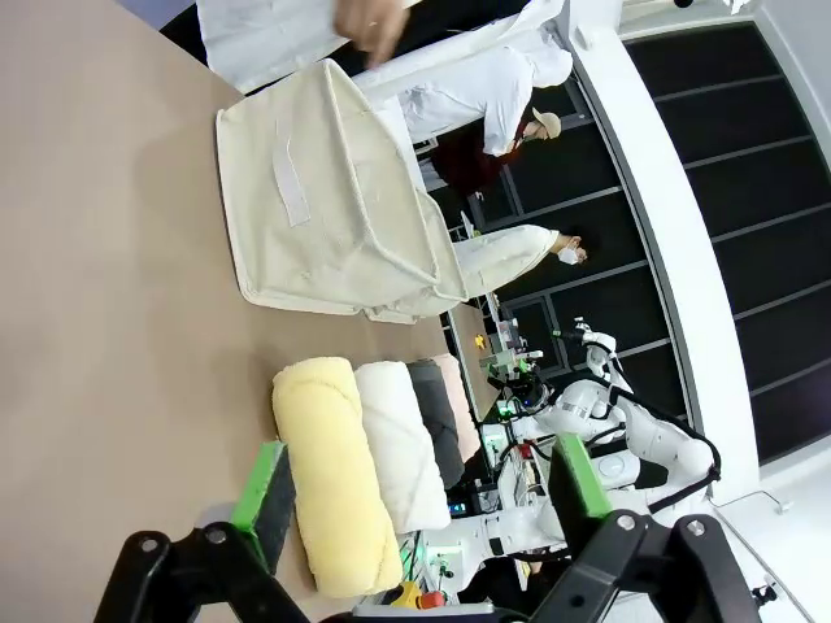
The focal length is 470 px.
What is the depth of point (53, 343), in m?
0.21
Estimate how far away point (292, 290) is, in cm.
43.5
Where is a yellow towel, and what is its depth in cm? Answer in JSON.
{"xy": [344, 522], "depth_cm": 36.7}
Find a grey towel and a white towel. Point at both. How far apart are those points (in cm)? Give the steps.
Grey towel: at (425, 373), depth: about 72.4 cm
White towel: at (410, 483), depth: about 52.9 cm
Gap in the image plane: about 11.1 cm
Depth gap = 72.4 - 52.9 = 19.5 cm
Total distance = sqrt(gap in the image plane^2 + depth gap^2) = sqrt(11.1^2 + 19.5^2) = 22.4 cm
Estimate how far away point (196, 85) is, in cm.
41.4
